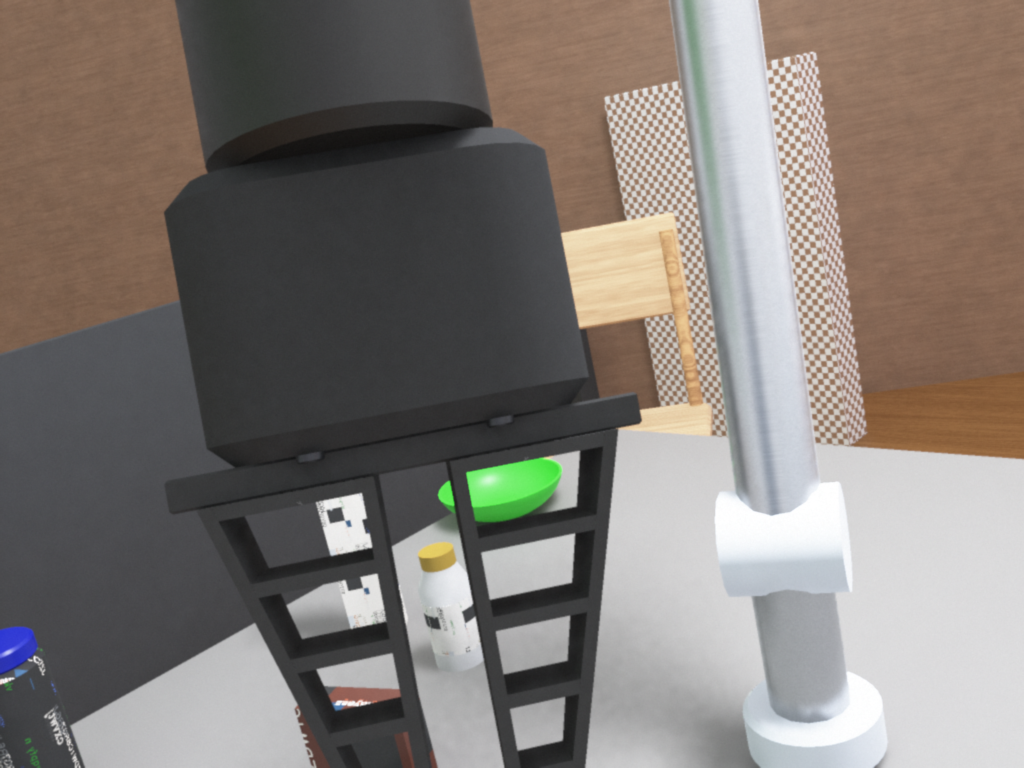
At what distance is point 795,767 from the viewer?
2.124ft

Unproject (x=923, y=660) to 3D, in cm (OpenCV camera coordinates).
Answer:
(29.5, 19.8, 75.4)

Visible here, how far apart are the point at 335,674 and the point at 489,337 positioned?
79.7cm

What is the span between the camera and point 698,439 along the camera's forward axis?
131.2 centimetres

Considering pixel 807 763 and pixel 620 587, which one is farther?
pixel 620 587

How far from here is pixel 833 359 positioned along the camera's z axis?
293.2 cm

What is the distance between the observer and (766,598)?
64.3 centimetres

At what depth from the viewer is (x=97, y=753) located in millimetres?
876

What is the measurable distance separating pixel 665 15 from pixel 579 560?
10.655 feet

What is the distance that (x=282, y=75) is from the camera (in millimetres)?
174

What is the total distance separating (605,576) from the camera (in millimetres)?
995

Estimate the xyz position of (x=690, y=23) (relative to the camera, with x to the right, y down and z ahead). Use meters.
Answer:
(0.104, -0.210, 0.613)

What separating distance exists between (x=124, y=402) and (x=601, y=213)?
7.759 feet

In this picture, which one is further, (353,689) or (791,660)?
(353,689)

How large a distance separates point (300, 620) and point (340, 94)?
93.4 centimetres

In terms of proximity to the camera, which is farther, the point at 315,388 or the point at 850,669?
the point at 850,669

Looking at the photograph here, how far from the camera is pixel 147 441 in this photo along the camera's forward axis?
1.27m
